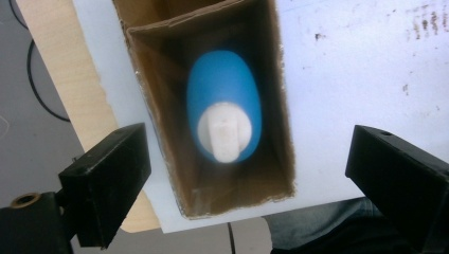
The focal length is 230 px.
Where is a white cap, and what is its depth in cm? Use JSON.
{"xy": [225, 129], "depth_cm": 12.7}
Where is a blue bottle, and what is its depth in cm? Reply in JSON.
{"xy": [223, 101], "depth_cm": 14.4}
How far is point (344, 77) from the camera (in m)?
0.32
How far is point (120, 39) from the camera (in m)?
0.31
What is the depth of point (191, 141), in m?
0.24
